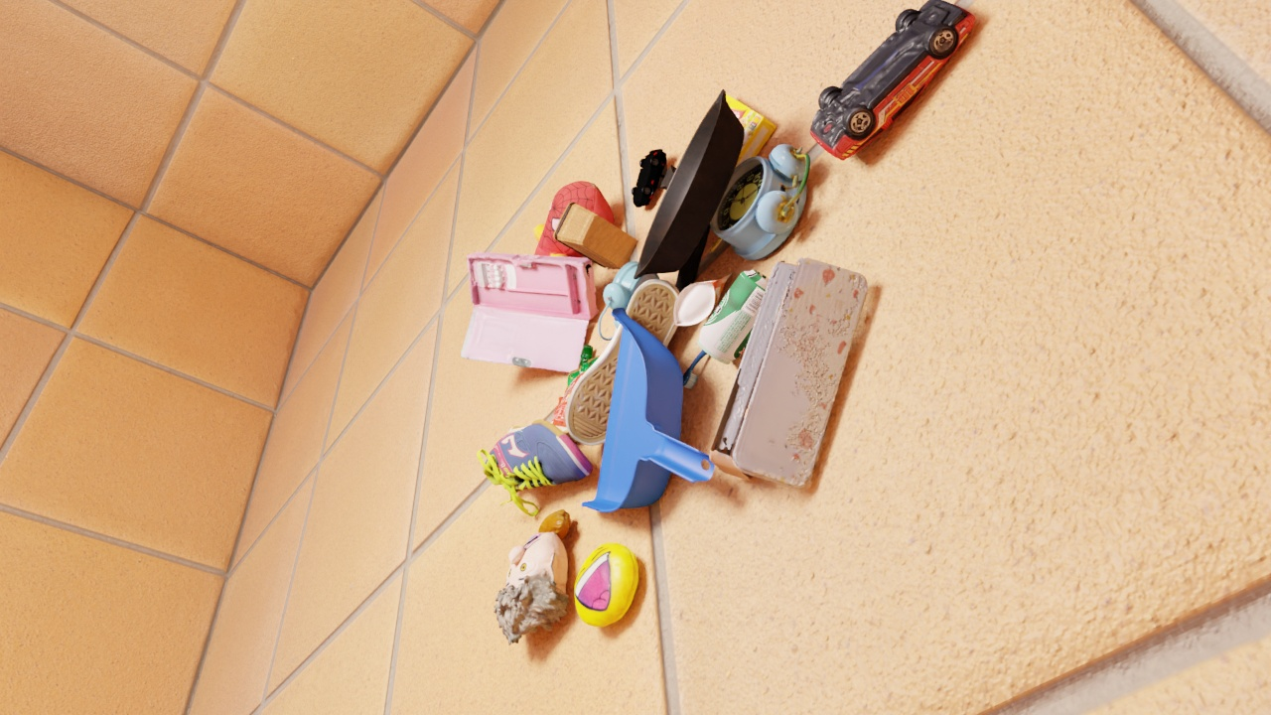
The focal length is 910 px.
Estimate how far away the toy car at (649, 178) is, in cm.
136.2
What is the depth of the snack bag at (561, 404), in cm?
127.9
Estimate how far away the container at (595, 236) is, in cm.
134.6
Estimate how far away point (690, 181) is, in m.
1.15
